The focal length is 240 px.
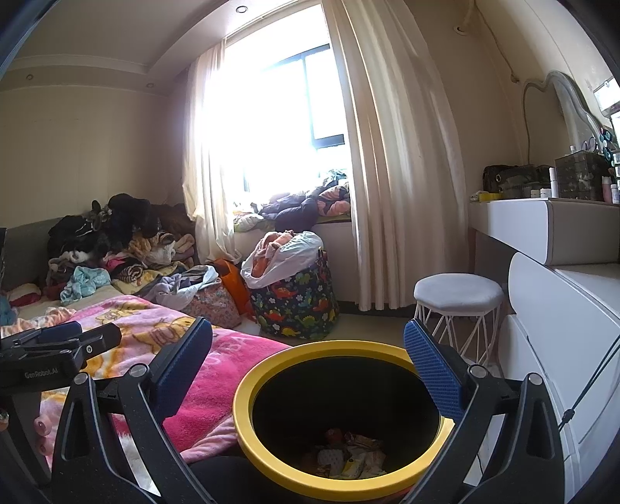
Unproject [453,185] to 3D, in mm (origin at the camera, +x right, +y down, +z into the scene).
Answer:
(781, -374, 1068)

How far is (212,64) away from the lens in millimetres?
1625

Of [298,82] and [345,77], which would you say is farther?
[298,82]

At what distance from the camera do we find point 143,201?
1.569 meters

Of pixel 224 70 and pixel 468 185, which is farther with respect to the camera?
pixel 224 70

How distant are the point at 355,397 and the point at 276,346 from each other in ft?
0.599

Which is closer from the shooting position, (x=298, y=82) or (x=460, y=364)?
(x=460, y=364)

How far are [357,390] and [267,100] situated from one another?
289.7cm

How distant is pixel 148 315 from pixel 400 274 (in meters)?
1.239

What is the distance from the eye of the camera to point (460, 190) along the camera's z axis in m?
1.058

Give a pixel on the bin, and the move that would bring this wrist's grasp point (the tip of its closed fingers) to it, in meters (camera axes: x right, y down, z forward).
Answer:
[341, 419], offset (0.060, 0.264, 0.227)

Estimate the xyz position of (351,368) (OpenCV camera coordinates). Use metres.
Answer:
(0.069, 0.182, 0.345)

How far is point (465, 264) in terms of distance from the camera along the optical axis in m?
1.145

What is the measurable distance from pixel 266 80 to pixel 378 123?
6.524 feet

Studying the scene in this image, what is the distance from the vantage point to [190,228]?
1.918 meters

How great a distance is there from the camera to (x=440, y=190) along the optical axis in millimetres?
1074

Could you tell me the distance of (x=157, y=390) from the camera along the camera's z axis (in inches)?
2.34

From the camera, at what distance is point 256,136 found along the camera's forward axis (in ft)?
8.132
